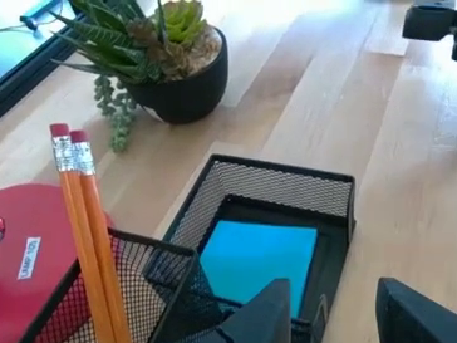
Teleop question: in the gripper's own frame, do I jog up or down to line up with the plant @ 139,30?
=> Up
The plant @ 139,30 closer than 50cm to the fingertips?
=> Yes
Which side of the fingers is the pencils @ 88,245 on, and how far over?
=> 9.9cm to the left
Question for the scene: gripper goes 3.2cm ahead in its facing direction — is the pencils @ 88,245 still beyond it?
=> Yes
